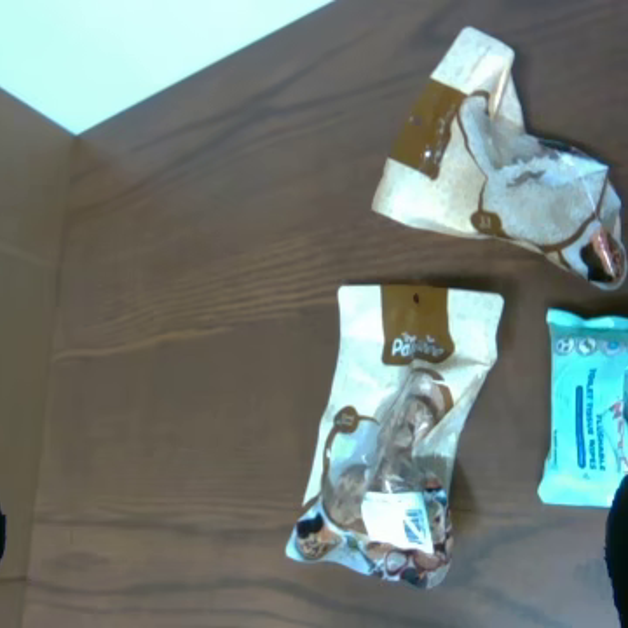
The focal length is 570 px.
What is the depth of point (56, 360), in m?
0.716
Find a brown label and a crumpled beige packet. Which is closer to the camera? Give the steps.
Brown label: pixel (417, 318), depth ≈ 44.2 cm
Crumpled beige packet: pixel (501, 166), depth ≈ 40.1 cm
Depths: 40.1 < 44.2
Closer: crumpled beige packet
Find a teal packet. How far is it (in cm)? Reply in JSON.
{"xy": [597, 410], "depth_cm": 33.5}
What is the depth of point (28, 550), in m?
0.652
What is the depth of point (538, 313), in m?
0.414
